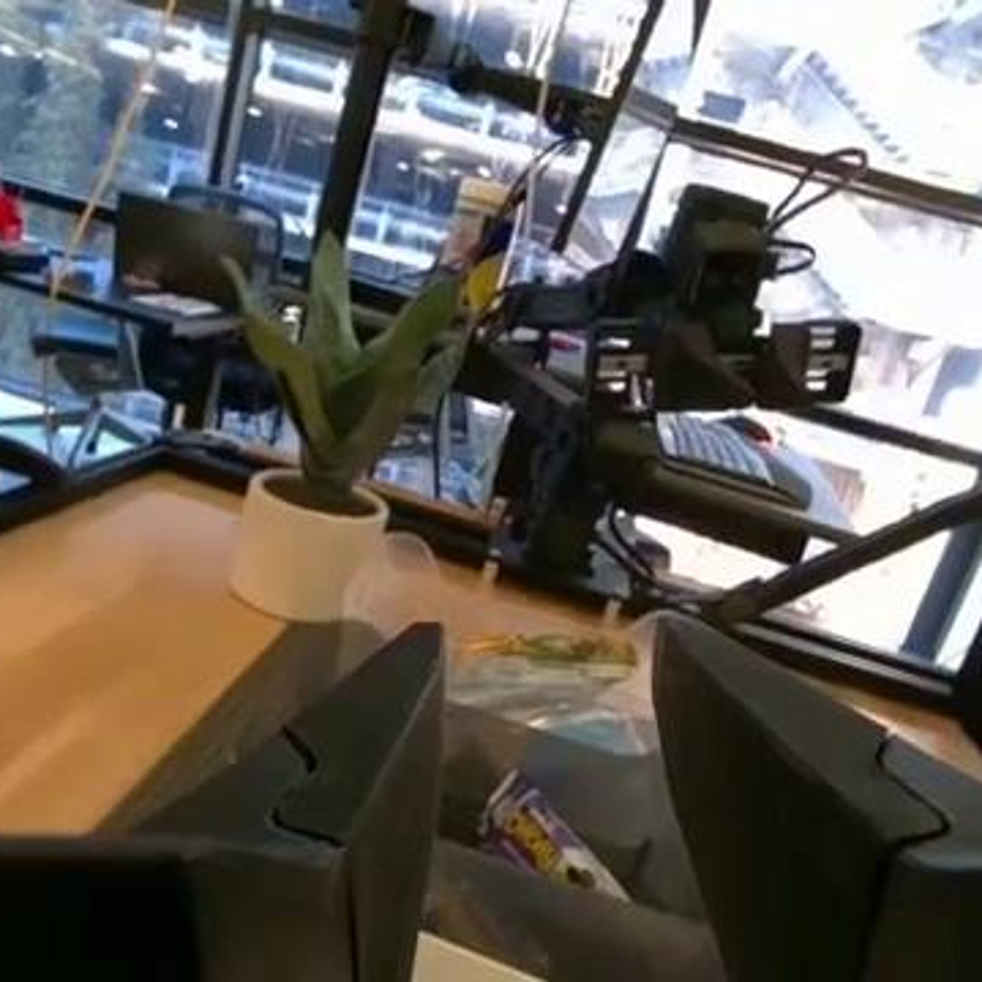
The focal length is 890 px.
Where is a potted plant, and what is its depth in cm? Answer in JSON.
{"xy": [350, 380], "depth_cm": 55.1}
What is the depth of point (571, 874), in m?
0.360
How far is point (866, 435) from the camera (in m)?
3.377
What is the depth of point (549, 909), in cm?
26.7
